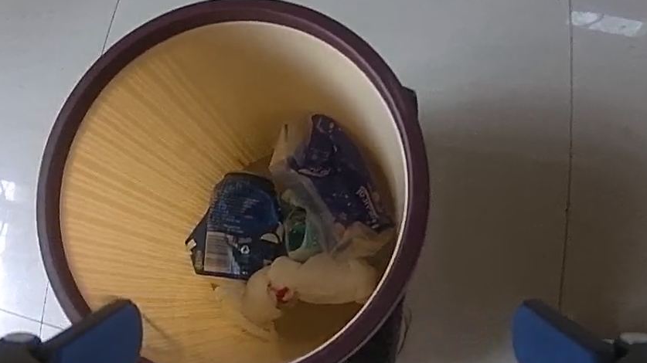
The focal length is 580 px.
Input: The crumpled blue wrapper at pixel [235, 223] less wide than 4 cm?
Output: Nope.
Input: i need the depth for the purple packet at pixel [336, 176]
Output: Maybe 49.0 cm.
